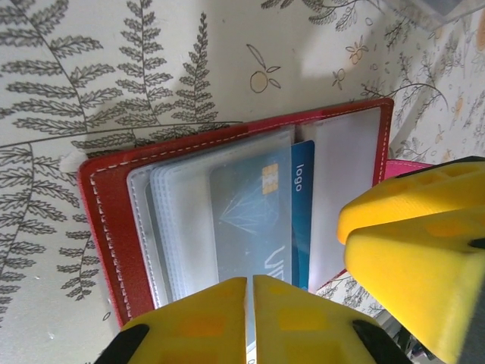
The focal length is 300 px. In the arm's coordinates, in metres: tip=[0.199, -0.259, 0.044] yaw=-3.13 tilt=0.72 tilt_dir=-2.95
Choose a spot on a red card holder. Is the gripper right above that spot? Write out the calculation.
Red card holder: pixel (101, 177)
Going straight down, the gripper lands at: (219, 267)
Offset right in the image ~ -0.032 m
Offset up in the image ~ 0.039 m
Image right, in the arm's axes = (cos(yaw), sin(yaw)) = (cos(-3.13), sin(-3.13)) = (-1.000, -0.012)
Image up, in the arm's axes = (-sin(yaw), cos(yaw)) = (0.012, -1.000)
Move = offset right * image right + offset up * image up = -0.032 * (-1.000, -0.012) + 0.039 * (0.012, -1.000) = (0.032, -0.039) m
New position = tip + move = (0.199, -0.259) + (0.032, -0.039) = (0.231, -0.298) m
Length of the move = sqrt(0.032**2 + (-0.039)**2) = 0.050 m
Lined up (within 0.02 m)? 0.050 >= 0.02, so no
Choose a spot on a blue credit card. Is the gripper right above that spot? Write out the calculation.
Blue credit card: pixel (301, 151)
Going straight down, the gripper lands at: (219, 267)
Offset right in the image ~ 0.043 m
Offset up in the image ~ 0.035 m
Image right, in the arm's axes = (cos(yaw), sin(yaw)) = (cos(-3.13), sin(-3.13)) = (-1.000, -0.012)
Image up, in the arm's axes = (-sin(yaw), cos(yaw)) = (0.012, -1.000)
Move = offset right * image right + offset up * image up = 0.043 * (-1.000, -0.012) + 0.035 * (0.012, -1.000) = (-0.043, -0.036) m
New position = tip + move = (0.199, -0.259) + (-0.043, -0.036) = (0.156, -0.295) m
Length of the move = sqrt((-0.043)**2 + (-0.036)**2) = 0.056 m
Lined up (within 0.02 m)? 0.056 >= 0.02, so no
